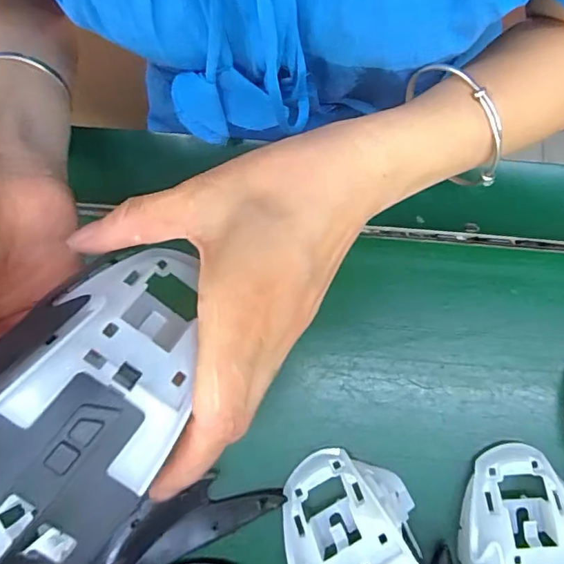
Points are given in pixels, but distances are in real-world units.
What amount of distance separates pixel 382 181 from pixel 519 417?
0.168 meters

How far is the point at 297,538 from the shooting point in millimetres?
271

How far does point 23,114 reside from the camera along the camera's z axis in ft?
0.788

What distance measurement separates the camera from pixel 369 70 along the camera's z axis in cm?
23.6

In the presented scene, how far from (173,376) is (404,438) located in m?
0.152

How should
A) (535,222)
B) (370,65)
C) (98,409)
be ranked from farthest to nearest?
(535,222)
(370,65)
(98,409)

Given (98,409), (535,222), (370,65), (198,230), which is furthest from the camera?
(535,222)

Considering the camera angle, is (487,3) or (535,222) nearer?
(487,3)

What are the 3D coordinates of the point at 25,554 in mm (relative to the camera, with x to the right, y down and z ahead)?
(-72, 76, 175)

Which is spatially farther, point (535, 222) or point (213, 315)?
point (535, 222)

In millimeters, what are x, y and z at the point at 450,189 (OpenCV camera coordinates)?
(103, -57, 283)

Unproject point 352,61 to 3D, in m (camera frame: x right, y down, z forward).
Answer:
(0.035, -0.110, 0.226)

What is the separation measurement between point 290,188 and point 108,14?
0.427ft

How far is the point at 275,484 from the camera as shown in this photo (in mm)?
287

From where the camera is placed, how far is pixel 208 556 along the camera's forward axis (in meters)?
0.288

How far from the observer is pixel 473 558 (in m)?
0.256

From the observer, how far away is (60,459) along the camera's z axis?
16.8 cm

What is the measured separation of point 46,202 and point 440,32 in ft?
0.612

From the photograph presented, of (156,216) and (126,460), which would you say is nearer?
(126,460)

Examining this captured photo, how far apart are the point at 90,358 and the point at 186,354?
31mm

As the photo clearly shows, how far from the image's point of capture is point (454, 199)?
0.282m

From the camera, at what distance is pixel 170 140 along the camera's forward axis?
309mm

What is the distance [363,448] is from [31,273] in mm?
184
